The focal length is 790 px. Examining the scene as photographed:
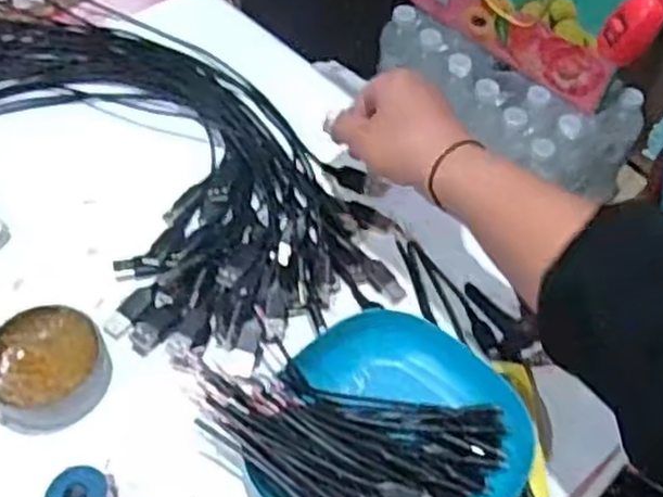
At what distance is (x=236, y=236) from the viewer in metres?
0.519

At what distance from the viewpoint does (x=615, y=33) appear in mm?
470

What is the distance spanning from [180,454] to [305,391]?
0.077m

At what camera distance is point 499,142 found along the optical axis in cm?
101.4

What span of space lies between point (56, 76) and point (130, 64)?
5.3 centimetres

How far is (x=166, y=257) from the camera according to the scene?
51.1cm

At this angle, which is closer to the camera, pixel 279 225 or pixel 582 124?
pixel 279 225

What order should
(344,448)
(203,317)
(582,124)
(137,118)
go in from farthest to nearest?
(582,124), (137,118), (203,317), (344,448)

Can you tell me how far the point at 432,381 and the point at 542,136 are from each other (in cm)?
59.8

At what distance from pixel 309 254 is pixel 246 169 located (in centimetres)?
8.4

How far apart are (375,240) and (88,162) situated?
0.207 metres

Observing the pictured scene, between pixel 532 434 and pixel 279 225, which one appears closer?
pixel 532 434

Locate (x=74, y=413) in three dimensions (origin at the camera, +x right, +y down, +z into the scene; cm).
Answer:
(-14.3, 9.3, 46.7)

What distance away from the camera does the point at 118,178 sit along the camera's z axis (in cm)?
55.7

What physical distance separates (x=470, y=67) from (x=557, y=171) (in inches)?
7.37

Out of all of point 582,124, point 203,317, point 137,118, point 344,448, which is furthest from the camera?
point 582,124

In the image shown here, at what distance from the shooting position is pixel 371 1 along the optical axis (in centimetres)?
111.1

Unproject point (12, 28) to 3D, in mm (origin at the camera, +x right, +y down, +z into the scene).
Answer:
(-243, -170, 631)

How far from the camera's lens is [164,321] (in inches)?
19.33

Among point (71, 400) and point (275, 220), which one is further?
point (275, 220)

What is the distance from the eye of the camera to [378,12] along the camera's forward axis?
1.118 metres

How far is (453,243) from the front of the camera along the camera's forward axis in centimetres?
52.9

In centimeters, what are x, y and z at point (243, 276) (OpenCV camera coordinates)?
(-5.4, 1.7, 50.1)
